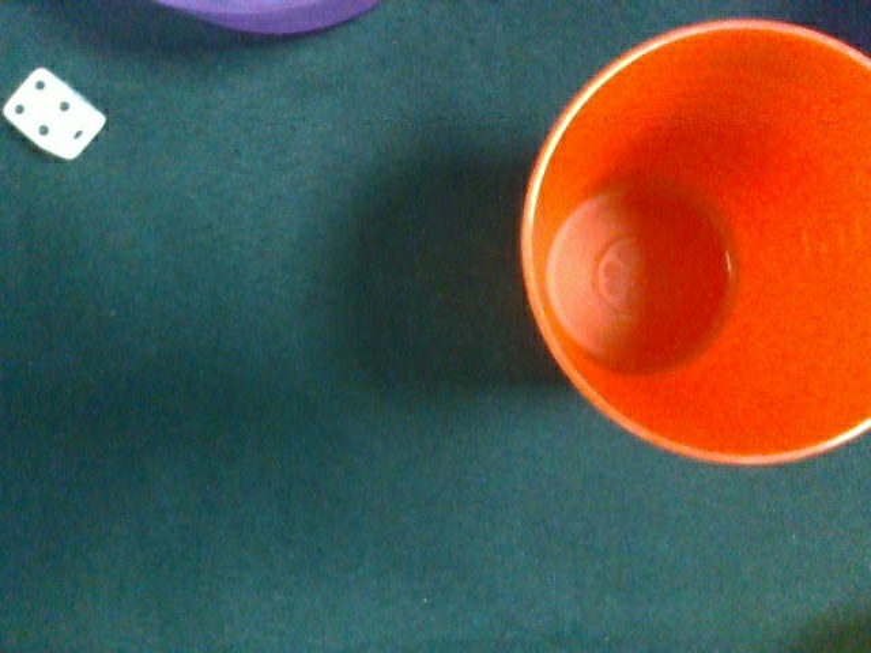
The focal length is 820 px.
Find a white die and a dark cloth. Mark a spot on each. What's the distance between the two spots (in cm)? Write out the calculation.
White die: at (55, 114), depth ≈ 21.6 cm
Dark cloth: at (272, 450), depth ≈ 23.0 cm
Gap across the image ≈ 10.4 cm
Depth gap = 23.0 - 21.6 = 1.4 cm
Distance = √(gap across the image² + depth gap²) = √(10.4² + 1.4²) = 10.5 cm
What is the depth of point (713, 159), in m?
0.204
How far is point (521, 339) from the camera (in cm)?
22.9
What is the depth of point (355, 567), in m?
0.229
